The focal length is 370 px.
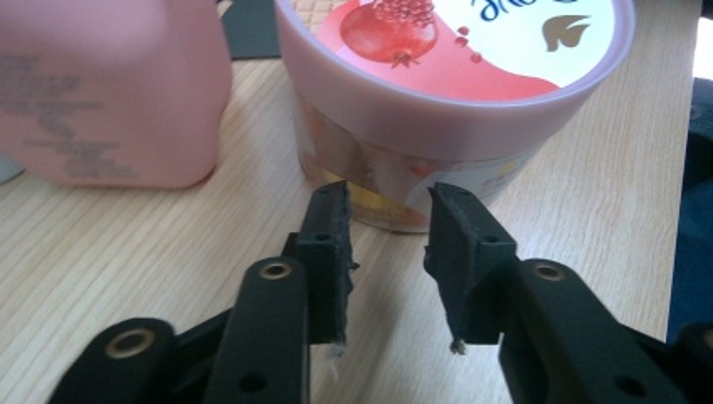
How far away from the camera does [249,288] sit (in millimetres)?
66

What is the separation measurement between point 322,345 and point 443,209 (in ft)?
0.213

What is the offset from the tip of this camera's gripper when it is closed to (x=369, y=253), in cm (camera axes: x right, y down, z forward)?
(-0.5, 1.2, 2.3)

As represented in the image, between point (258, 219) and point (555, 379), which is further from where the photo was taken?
point (258, 219)

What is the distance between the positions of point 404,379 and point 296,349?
0.254 ft

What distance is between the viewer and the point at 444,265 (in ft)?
0.289

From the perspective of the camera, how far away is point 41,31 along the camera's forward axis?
0.275 ft

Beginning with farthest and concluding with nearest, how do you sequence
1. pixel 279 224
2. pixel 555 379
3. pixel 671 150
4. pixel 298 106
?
pixel 671 150
pixel 279 224
pixel 298 106
pixel 555 379

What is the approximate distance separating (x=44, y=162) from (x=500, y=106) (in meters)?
0.143

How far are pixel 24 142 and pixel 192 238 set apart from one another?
5.8 centimetres

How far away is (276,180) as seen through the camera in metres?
0.147

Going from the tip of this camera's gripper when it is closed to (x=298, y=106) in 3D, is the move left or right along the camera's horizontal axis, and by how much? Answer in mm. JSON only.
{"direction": "left", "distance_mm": 27}

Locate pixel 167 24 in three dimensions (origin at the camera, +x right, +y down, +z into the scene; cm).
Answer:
(-5.4, -5.1, 10.4)

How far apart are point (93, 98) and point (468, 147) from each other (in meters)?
0.102

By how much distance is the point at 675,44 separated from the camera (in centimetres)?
20.2

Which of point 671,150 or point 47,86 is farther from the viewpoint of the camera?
point 671,150

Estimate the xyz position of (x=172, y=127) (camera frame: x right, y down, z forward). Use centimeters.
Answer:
(-6.0, -2.4, 11.8)

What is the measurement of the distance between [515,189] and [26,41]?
0.532 ft

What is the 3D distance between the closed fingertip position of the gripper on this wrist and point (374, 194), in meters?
0.011

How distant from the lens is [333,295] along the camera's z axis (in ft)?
0.246

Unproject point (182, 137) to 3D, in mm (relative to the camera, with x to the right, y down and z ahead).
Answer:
(-59, -22, 124)

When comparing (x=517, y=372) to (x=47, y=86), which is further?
(x=47, y=86)

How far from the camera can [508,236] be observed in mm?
74

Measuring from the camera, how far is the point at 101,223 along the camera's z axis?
134 millimetres

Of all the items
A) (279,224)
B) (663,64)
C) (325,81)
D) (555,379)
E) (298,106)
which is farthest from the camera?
(663,64)

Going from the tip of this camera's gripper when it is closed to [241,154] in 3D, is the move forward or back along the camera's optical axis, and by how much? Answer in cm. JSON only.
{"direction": "forward", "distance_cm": 3.8}

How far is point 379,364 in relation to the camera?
0.119m
